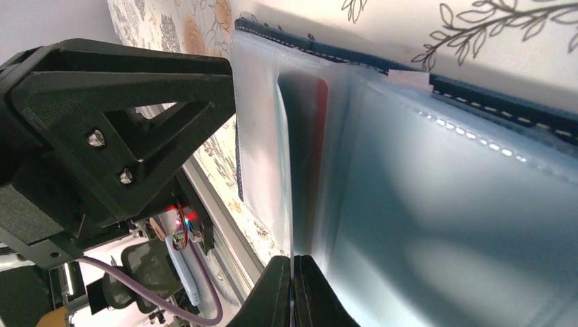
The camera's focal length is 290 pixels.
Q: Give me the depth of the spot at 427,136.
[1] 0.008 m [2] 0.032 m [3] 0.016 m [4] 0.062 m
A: 4
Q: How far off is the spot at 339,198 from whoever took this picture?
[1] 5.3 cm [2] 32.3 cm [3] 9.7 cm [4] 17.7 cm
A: 3
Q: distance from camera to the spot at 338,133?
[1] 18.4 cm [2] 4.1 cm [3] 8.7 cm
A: 3
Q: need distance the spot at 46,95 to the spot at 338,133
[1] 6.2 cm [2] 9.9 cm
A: 2
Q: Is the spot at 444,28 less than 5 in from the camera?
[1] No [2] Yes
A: 2
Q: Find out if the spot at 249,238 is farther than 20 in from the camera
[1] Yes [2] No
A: 2
